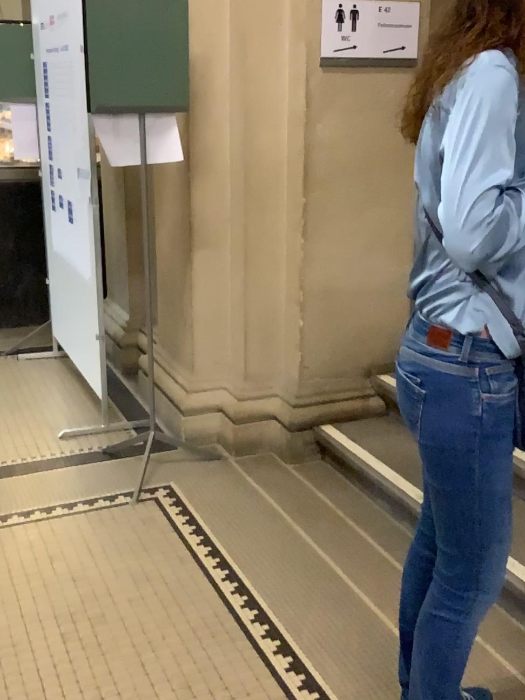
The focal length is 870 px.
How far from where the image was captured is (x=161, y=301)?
13.6ft

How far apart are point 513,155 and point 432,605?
935 mm

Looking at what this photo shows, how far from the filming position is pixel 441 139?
1508mm

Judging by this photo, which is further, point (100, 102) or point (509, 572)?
point (100, 102)

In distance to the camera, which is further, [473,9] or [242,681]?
[242,681]

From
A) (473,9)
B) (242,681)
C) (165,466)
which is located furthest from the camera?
(165,466)

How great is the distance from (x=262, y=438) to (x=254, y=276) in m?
0.70

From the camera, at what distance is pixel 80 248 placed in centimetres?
387

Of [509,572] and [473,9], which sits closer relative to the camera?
[473,9]

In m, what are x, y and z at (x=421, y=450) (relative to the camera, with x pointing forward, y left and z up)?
(1.70, -0.31, -0.20)

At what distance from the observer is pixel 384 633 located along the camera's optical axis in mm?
2494

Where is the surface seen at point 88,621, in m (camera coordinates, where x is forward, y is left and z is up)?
(2.53, 0.51, -0.80)

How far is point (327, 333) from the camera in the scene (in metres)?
3.61

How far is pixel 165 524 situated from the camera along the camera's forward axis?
10.2 ft

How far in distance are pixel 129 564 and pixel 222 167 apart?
1.64 meters

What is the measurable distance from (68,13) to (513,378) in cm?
276

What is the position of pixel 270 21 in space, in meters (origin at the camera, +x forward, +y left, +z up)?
(3.34, -0.03, 1.26)

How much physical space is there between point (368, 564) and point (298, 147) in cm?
162

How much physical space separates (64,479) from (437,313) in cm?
222

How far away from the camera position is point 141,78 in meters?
3.18

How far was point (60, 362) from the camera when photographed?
4957 millimetres

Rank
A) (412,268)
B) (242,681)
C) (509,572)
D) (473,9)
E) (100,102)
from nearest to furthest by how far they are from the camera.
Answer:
1. (473,9)
2. (412,268)
3. (242,681)
4. (509,572)
5. (100,102)

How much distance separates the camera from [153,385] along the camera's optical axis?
13.9 ft
